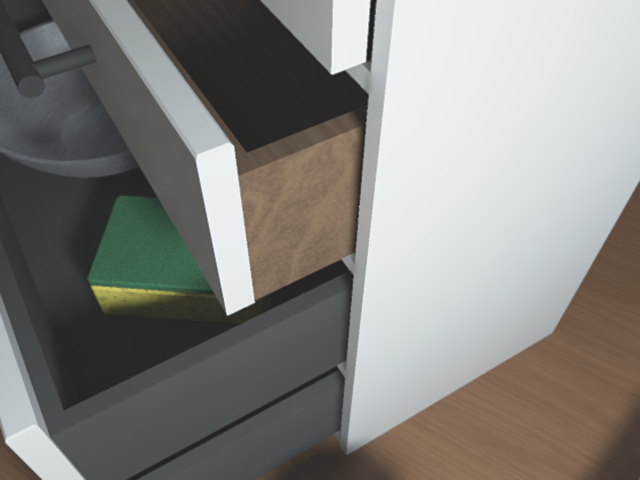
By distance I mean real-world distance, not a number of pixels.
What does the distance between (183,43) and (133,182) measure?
11.0cm

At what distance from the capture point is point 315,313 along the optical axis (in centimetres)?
29.8

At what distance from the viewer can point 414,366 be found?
0.38m

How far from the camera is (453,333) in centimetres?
37.4

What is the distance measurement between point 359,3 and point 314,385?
24.6 cm

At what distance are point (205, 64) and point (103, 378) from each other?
178mm

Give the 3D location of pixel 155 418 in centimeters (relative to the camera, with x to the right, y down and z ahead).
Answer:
(-7.3, 7.9, 28.8)

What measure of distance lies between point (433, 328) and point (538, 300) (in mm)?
102

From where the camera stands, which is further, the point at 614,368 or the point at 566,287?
the point at 614,368

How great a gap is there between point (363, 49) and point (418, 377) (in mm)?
252

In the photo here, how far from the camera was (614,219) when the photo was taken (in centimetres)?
38.3

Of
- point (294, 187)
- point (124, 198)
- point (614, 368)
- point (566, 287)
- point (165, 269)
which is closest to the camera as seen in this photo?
point (294, 187)

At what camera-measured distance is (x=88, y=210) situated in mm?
417

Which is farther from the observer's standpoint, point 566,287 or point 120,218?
point 566,287

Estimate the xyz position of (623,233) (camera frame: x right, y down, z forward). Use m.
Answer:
(0.258, -0.006, 0.550)

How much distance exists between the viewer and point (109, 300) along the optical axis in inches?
13.98

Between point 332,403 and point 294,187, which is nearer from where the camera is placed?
point 294,187

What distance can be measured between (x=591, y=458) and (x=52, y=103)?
448mm

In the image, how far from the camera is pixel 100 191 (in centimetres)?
42.8

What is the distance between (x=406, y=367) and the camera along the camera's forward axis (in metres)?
0.37

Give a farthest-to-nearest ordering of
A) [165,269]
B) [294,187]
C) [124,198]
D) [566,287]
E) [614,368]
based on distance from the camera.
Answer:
[614,368], [566,287], [124,198], [165,269], [294,187]

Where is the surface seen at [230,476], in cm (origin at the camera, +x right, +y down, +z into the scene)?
(-5.3, 14.1, 38.6)

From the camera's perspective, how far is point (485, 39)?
200mm
